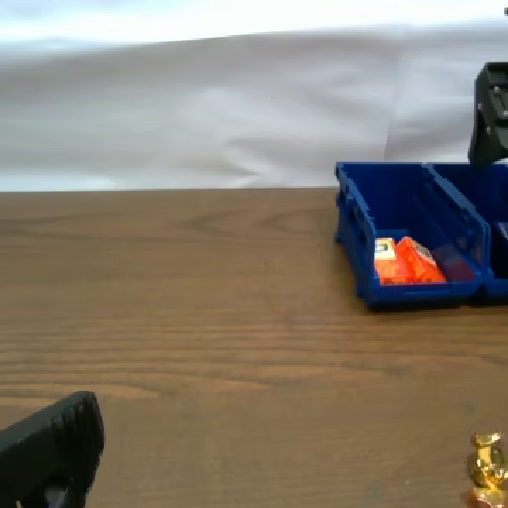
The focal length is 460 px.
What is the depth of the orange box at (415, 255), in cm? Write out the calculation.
Actual size ≈ 5.2 cm
Edges: (404, 237), (432, 283)
Apparent size = √((432 − 404)² + (283 − 237)²) = 54 px
Depth = focal length × actual size / apparent size = 460 × 5.2 / 54 = 44.3 cm
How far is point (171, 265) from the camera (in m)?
0.450
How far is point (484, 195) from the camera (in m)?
0.525
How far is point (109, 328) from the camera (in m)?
0.369
